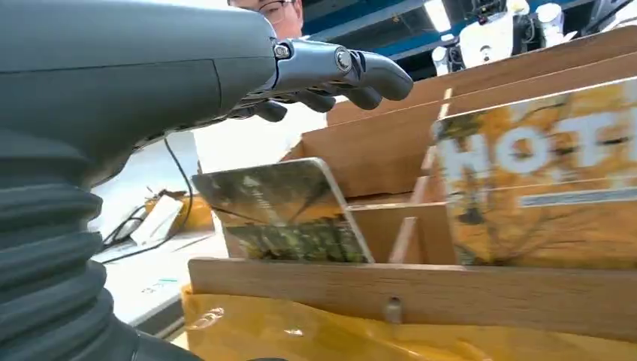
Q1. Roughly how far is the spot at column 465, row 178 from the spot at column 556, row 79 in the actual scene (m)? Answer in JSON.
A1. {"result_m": 0.127}

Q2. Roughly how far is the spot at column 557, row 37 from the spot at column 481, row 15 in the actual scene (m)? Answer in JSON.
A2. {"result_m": 0.352}

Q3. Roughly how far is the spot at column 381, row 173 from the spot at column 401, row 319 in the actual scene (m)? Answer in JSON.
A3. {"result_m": 0.123}

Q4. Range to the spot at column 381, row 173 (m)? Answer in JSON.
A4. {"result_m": 0.205}

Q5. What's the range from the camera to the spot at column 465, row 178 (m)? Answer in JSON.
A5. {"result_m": 0.073}

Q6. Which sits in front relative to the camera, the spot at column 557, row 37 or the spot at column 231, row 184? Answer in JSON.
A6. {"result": "spot at column 231, row 184"}

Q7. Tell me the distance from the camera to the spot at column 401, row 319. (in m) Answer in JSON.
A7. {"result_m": 0.091}

